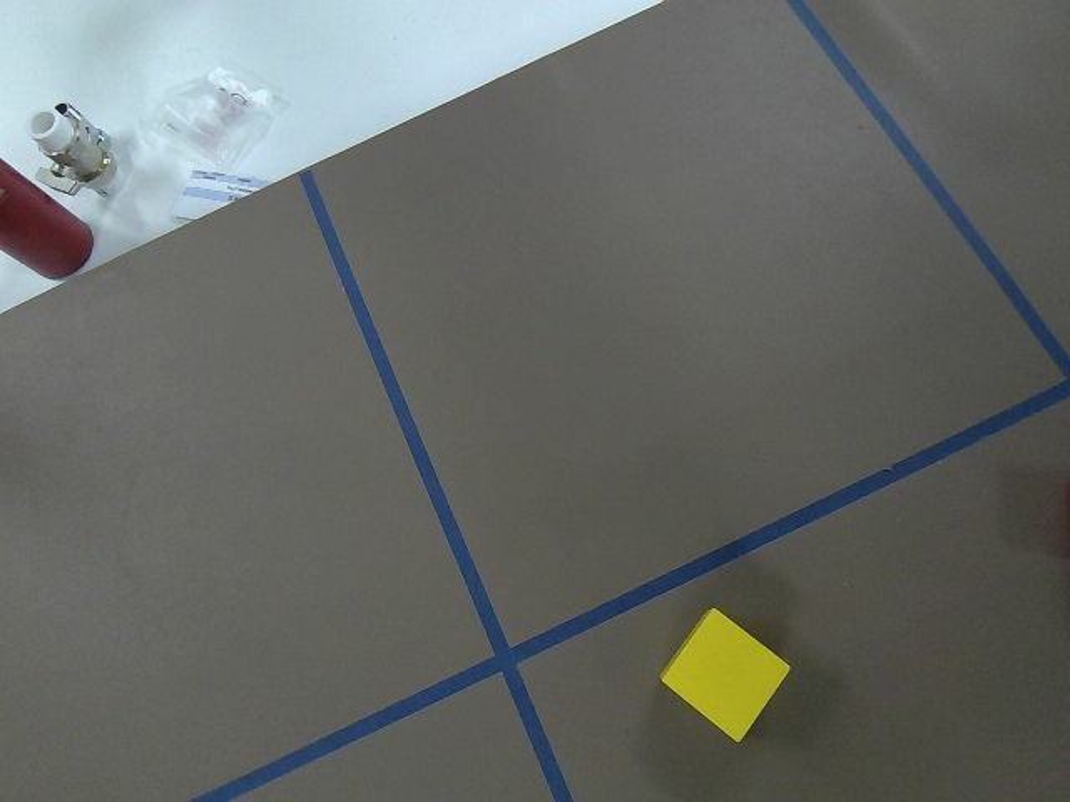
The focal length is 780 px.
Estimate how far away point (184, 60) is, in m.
0.790
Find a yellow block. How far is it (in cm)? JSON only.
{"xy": [724, 675], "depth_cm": 42.4}
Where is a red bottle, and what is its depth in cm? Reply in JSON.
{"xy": [42, 243], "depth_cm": 69.9}
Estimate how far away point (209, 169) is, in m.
0.749
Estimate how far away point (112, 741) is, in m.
0.501
